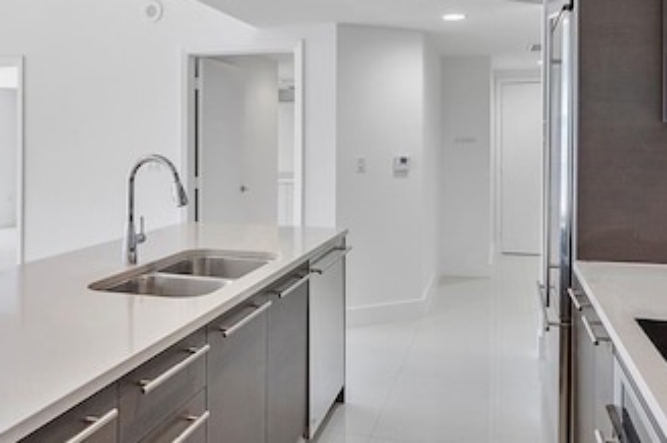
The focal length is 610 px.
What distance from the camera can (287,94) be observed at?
26.0 feet

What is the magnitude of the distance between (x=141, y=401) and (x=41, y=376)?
305mm

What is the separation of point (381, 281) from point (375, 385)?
1344 millimetres

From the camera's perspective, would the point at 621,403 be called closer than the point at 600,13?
Yes

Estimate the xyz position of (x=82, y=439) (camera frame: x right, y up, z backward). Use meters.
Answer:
(-0.50, -0.43, -1.26)

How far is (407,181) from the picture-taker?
496cm

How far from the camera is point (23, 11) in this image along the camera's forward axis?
5.11m

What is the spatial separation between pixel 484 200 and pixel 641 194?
4.06 meters

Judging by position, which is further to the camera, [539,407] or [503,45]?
[503,45]

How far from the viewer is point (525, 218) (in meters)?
7.18

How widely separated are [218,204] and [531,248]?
3873 mm

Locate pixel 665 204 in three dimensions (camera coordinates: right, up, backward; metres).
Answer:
(1.19, 0.07, -2.23)

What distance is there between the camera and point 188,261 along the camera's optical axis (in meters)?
2.60

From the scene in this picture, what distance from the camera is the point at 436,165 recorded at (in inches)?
227

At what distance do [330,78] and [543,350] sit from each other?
7.92 ft

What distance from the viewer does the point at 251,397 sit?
2.19 metres

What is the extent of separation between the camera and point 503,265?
22.3 ft

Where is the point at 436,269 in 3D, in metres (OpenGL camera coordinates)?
(0.98, -0.43, -5.97)

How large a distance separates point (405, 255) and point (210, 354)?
3282 mm

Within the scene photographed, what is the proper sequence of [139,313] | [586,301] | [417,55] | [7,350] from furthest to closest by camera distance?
[417,55] > [586,301] > [139,313] > [7,350]

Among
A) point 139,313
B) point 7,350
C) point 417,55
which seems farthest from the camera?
point 417,55

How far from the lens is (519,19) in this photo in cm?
430

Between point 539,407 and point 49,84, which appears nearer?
point 539,407
